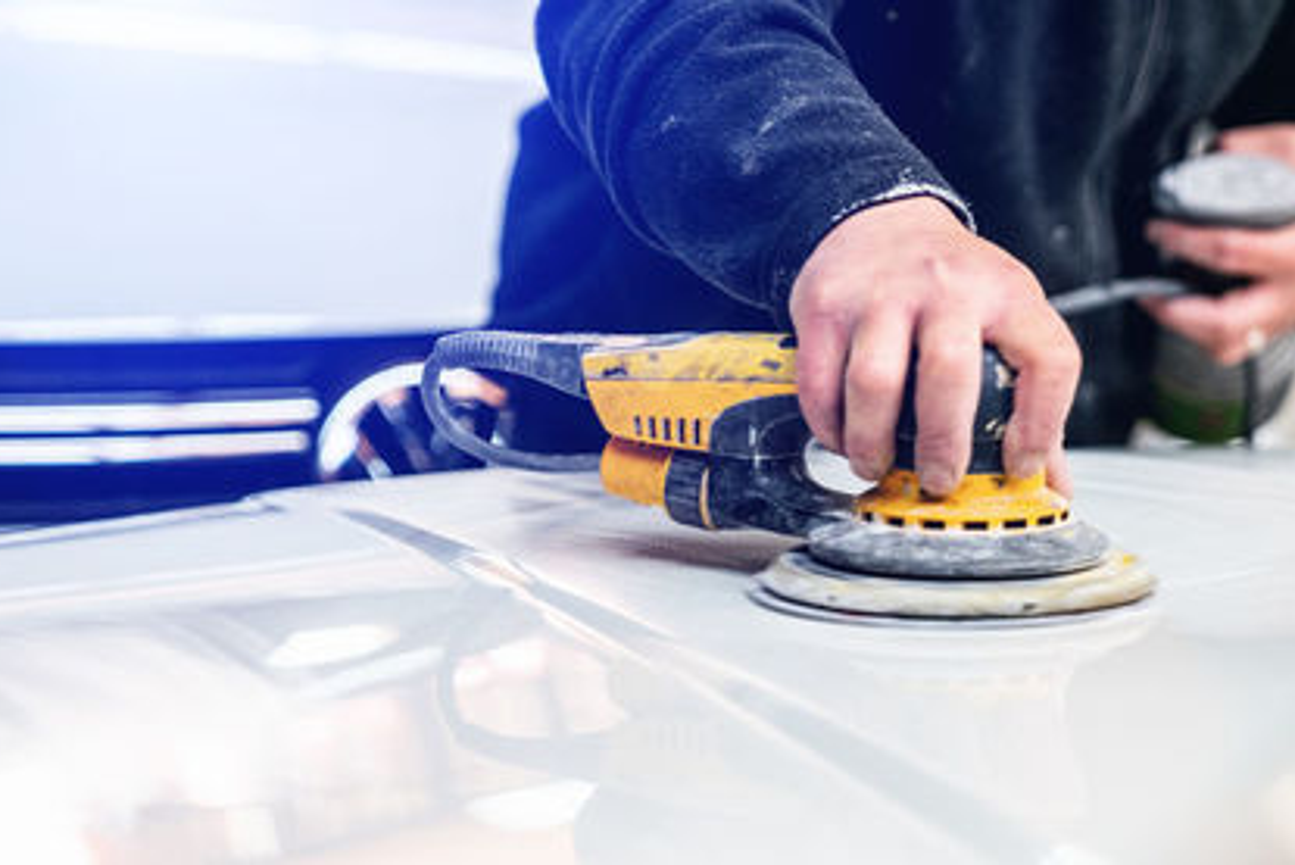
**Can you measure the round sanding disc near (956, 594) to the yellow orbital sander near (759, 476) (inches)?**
4.3in.

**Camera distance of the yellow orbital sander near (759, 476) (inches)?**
43.6in.

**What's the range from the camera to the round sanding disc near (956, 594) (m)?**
1.042m.

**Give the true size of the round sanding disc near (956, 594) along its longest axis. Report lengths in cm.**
14.8cm.

